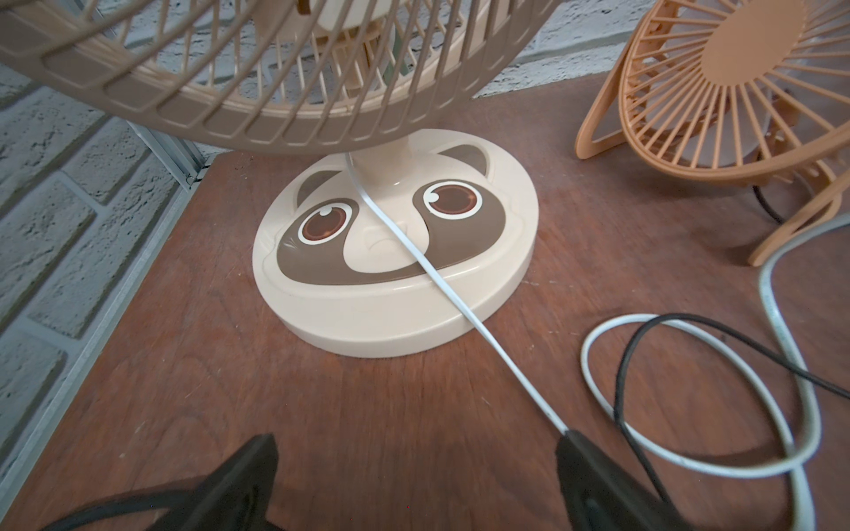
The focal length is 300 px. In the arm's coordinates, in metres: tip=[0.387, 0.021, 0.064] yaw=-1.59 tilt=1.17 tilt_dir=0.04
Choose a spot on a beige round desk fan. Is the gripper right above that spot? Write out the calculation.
Beige round desk fan: pixel (727, 83)
Where the gripper would land: (435, 472)
Gap right in the picture: about 0.177 m
Gap up in the picture: about 0.159 m
Picture right, in the arm's axes = (cos(yaw), sin(yaw)) = (cos(-1.59), sin(-1.59)) = (-0.019, -1.000)
Picture up, in the arm's axes = (-sin(yaw), cos(yaw)) = (1.000, -0.019)
Move = gap right * picture right + gap up * picture up = 0.177 * (-0.019, -1.000) + 0.159 * (1.000, -0.019) = (0.156, -0.180) m
Target = tip + move = (0.387, 0.021) + (0.156, -0.180) = (0.543, -0.159) m
Distance to move = sqrt(0.156^2 + (-0.180)^2) = 0.238 m
Lined up (within 0.02 m)? 0.238 >= 0.02, so no
